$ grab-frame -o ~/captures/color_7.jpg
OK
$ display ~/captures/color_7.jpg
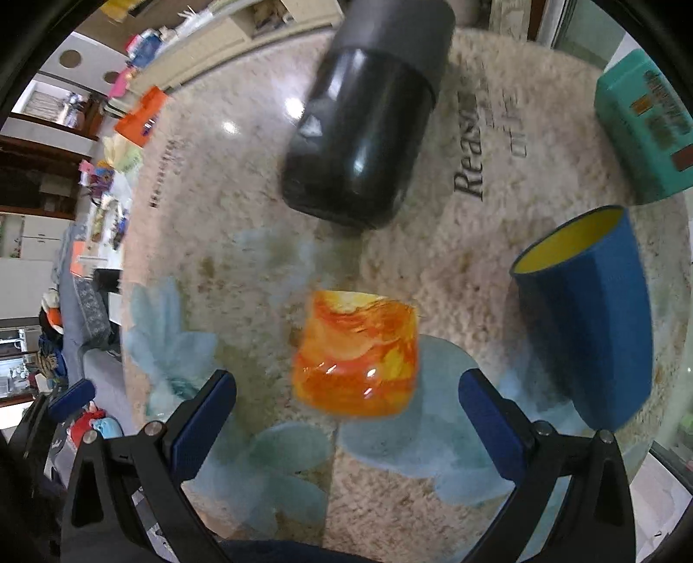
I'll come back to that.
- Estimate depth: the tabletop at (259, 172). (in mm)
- 188 mm
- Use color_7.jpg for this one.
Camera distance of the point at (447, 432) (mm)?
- 155 mm
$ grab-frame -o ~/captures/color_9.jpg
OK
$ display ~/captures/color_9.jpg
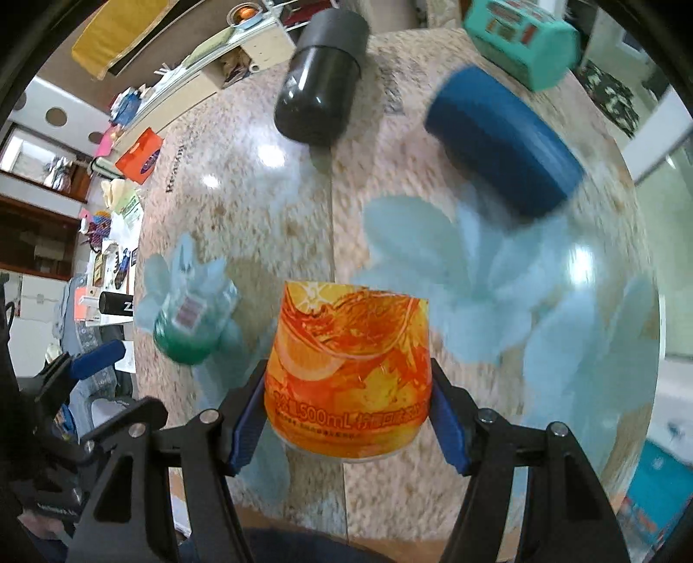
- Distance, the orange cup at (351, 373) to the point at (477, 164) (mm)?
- 172 mm
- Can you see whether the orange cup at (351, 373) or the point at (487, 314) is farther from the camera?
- The point at (487, 314)
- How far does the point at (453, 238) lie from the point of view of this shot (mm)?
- 193 mm
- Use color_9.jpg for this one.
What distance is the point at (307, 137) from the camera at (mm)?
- 212 mm
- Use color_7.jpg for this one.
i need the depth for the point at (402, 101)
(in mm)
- 102 mm
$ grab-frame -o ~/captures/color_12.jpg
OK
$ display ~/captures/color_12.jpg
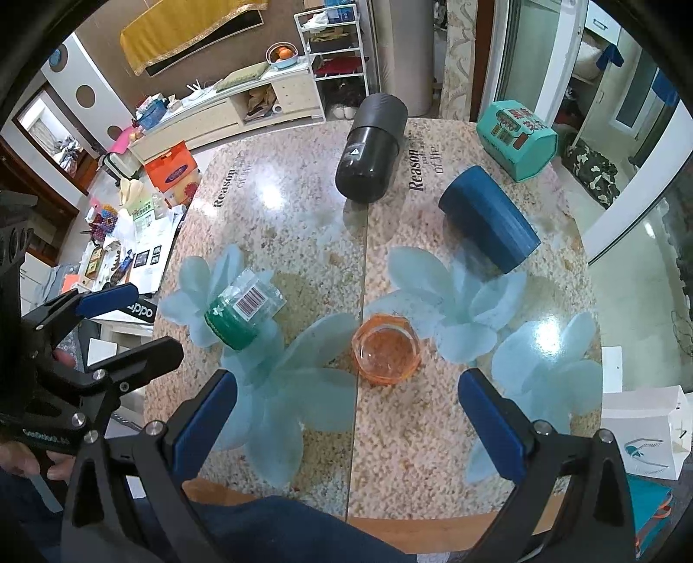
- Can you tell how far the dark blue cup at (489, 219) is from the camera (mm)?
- 242 mm
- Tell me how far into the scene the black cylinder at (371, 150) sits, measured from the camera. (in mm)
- 283 mm
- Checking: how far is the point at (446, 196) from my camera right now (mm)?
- 264 mm
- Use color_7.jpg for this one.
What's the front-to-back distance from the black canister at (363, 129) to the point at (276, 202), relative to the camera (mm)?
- 81 mm
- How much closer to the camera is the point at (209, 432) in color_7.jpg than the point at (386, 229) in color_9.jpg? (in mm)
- 127 mm
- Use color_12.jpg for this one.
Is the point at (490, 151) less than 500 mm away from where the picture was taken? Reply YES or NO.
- YES
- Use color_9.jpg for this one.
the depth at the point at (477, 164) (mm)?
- 161 mm
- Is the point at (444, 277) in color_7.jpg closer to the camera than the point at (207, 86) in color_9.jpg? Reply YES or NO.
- YES
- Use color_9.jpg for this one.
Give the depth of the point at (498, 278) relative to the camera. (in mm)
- 180 mm
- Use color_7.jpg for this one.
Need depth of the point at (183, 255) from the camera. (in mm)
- 216 mm
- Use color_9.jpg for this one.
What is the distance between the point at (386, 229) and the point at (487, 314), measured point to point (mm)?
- 103 mm
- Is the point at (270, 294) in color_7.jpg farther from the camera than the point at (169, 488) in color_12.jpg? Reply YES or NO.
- YES
